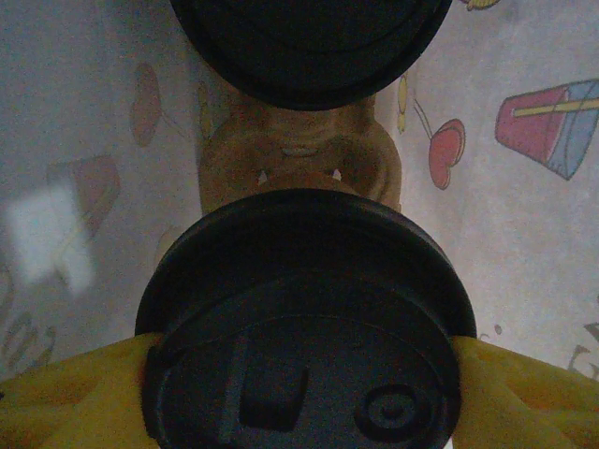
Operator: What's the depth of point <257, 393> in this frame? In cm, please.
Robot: 7.5cm.
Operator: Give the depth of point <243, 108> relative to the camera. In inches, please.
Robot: 7.0in.
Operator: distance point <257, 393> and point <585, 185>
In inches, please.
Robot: 3.4in.
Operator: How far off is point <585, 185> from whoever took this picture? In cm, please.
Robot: 8.2cm.
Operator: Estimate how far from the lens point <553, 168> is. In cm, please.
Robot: 9.1cm.
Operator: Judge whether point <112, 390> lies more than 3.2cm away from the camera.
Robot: Yep.
